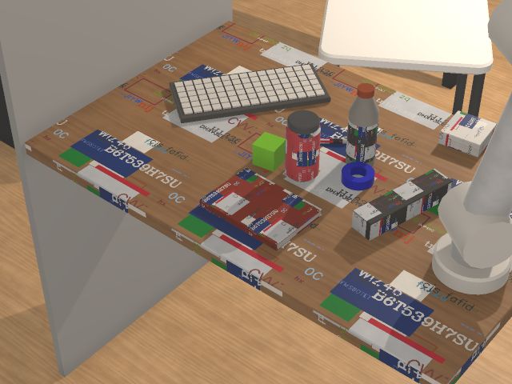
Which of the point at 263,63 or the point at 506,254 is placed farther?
the point at 263,63

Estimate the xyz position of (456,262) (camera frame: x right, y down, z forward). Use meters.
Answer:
(0.315, 0.111, 1.549)

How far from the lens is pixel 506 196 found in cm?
145.1

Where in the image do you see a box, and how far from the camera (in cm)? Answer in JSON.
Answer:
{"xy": [467, 134], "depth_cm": 182.5}

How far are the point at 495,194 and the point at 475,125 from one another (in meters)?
0.420

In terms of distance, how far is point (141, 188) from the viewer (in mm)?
1749

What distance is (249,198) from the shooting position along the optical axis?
170.6 cm

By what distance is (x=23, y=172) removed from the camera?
6.222 feet

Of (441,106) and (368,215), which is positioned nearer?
(368,215)

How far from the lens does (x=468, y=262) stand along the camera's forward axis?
1501 mm

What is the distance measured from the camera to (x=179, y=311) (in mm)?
2434

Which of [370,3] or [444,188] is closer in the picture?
[444,188]

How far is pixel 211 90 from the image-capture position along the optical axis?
6.425 feet

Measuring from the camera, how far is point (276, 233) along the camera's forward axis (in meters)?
1.637

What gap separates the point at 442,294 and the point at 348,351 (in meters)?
0.821

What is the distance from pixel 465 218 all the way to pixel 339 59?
107.2 centimetres

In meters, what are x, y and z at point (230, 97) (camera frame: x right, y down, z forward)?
(-0.051, -0.187, 1.941)

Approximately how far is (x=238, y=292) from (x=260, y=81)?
2.263 feet

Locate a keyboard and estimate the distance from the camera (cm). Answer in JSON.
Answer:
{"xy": [248, 93], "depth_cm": 195.1}
